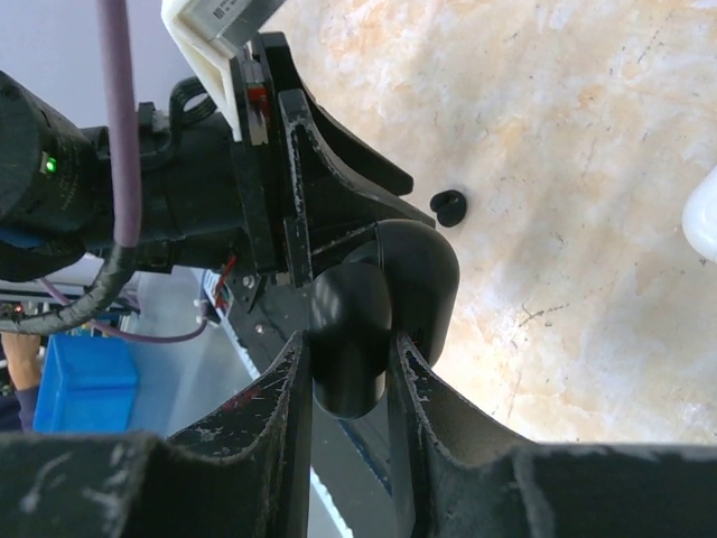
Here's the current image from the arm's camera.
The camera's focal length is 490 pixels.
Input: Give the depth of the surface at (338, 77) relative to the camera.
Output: 444 mm
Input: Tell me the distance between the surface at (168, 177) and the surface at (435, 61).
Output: 223 mm
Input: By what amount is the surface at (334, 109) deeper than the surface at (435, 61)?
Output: 96 mm
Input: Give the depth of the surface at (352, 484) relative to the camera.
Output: 360 mm
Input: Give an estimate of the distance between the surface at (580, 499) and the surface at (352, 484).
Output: 359 mm
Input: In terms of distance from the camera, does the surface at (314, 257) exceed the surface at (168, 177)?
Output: yes
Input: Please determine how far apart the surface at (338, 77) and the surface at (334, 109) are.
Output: 29 mm
